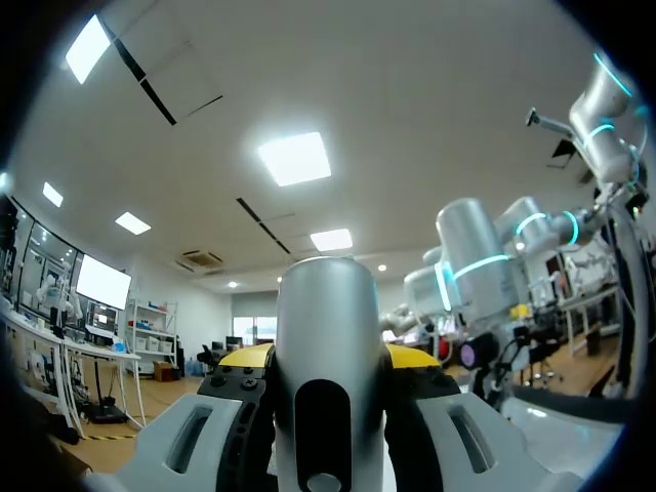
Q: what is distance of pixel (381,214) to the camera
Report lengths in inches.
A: 119.0 in
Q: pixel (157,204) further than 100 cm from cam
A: Yes
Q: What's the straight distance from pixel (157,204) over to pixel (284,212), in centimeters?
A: 184.2 cm
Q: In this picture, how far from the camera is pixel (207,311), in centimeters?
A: 483.7 cm
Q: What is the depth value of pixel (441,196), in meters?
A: 2.641 m
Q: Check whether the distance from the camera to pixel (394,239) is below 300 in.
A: Yes
